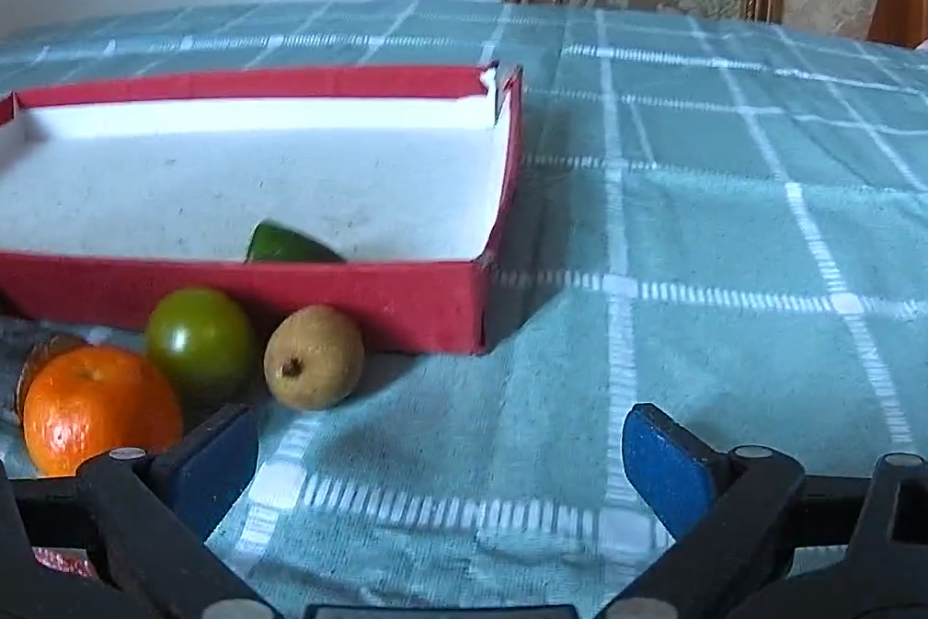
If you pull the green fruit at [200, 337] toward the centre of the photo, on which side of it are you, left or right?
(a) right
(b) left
(a) right
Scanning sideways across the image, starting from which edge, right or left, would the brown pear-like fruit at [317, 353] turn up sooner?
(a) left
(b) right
(a) left
